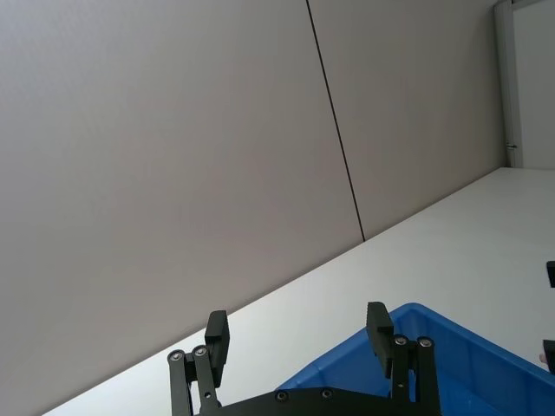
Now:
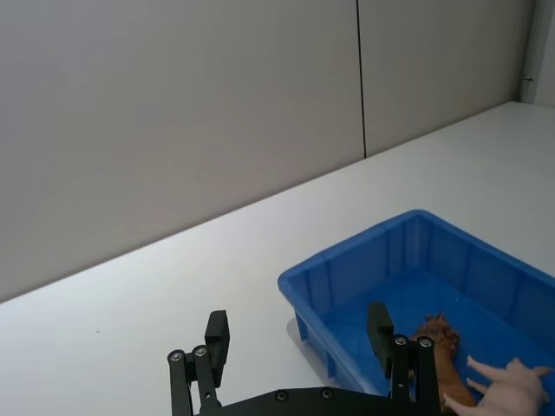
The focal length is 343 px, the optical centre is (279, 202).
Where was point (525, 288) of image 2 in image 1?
[535, 391]
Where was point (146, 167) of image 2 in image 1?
[144, 279]
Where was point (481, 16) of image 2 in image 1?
[452, 99]
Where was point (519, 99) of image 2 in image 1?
[509, 165]
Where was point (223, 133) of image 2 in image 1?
[218, 237]
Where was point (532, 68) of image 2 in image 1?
[513, 136]
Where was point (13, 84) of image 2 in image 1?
[20, 219]
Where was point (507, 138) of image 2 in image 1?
[503, 206]
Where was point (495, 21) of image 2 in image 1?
[466, 100]
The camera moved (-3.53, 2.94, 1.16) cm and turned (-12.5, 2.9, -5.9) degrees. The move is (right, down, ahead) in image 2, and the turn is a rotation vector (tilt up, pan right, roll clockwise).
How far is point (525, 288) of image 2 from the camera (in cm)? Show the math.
Match in image 1: (535, 391)
Lens distortion: small
With the camera's turn undone = (535, 391) rotated by (12.5, -2.9, 5.9) degrees = (473, 319)
Shift in x = 473 - 525 = -52 px
Pixels from centre = 473 - 279 = 194 px
Depth = (focal length * move right - pixels from centre * move ahead) / shift = (343 * (-3.53) - 194 * 1.16) / (-52) = (-1210.79 - 225.04) / (-52) = -1435.83 / (-52) = 27.6 cm
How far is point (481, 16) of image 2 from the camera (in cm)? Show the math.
Match in image 1: (452, 99)
Lens distortion: small
With the camera's turn undone = (452, 99) rotated by (12.5, -2.9, 5.9) degrees = (459, 34)
Shift in x = 459 - 481 = -22 px
Pixels from centre = 459 - 279 = 180 px
Depth = (focal length * move right - pixels from centre * move ahead) / shift = (343 * (-3.53) - 180 * 1.16) / (-22) = (-1210.79 - 208.8) / (-22) = -1419.59 / (-22) = 64.5 cm
